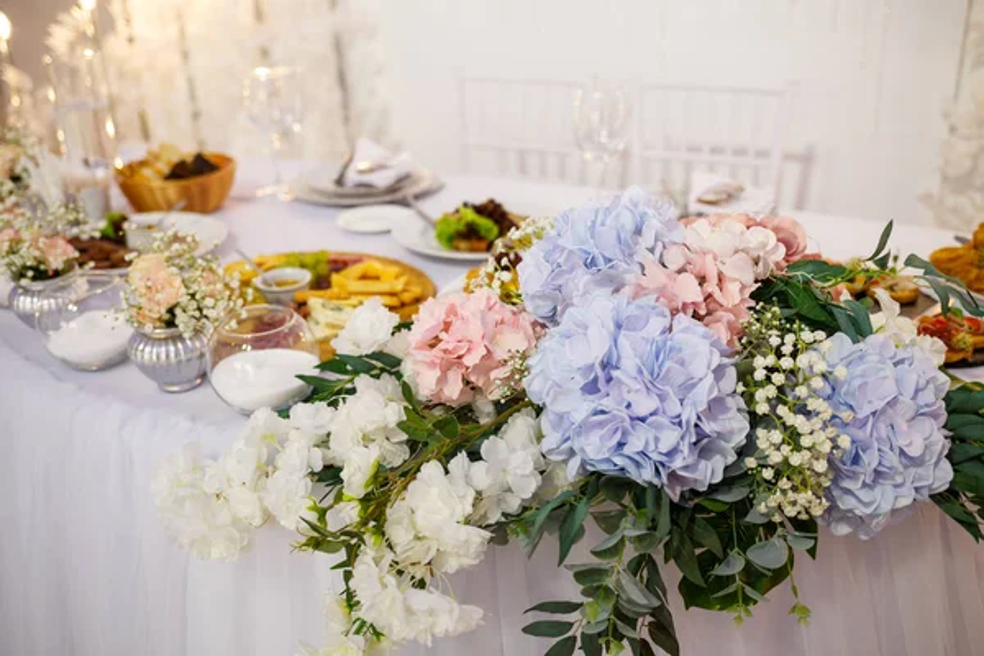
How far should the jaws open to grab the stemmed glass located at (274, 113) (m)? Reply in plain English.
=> Something like 0.10 m.
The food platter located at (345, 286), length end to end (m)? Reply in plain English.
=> I make the food platter located at (345, 286) about 0.29 m.
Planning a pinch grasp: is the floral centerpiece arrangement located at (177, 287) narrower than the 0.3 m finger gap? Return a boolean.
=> true
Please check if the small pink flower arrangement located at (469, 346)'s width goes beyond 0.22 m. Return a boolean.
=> false
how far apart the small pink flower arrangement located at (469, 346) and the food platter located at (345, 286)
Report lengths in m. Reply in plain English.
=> Estimated: 0.55 m.
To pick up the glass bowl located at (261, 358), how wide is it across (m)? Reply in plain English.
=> About 0.13 m across.
